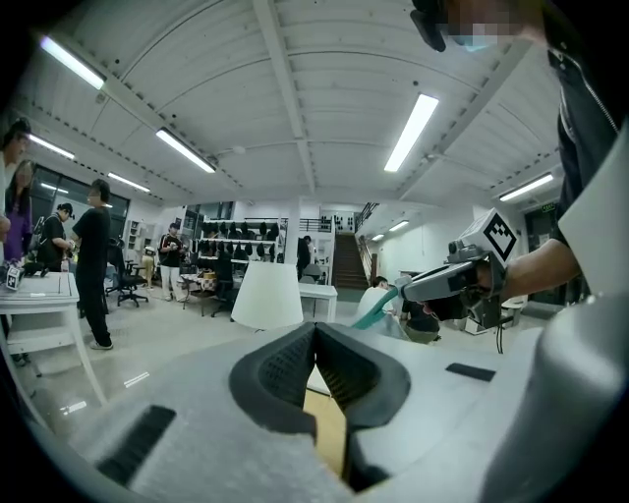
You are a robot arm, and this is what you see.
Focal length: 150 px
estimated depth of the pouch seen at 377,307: 0.22 m
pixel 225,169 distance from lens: 2.75 m
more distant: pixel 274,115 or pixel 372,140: pixel 372,140
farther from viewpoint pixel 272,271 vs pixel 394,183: pixel 394,183
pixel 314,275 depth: 3.53 m
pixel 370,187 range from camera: 3.23 m
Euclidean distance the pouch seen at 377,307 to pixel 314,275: 3.35 m
